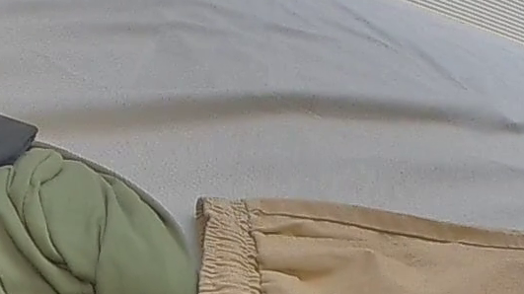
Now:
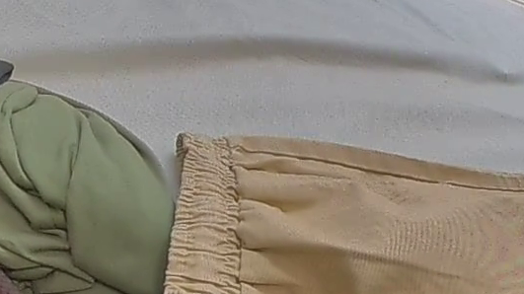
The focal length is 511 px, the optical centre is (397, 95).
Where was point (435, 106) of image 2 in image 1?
[446, 160]
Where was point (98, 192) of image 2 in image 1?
[125, 267]
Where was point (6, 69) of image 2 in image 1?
[30, 132]
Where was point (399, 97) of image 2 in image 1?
[411, 152]
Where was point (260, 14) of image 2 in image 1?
[274, 65]
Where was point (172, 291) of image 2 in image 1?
out of view
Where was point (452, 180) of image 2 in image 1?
[463, 239]
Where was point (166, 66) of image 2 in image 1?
[184, 123]
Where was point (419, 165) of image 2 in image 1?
[431, 225]
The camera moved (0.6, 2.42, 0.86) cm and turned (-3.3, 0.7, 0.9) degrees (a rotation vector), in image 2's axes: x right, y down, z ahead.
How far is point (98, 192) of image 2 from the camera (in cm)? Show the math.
In image 1: (125, 267)
Lens distortion: too large to triangulate
Depth by eye ≈ 19.0 cm
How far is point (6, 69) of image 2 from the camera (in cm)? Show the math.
In image 1: (30, 132)
Lens distortion: too large to triangulate
Depth by eye ≈ 22.8 cm
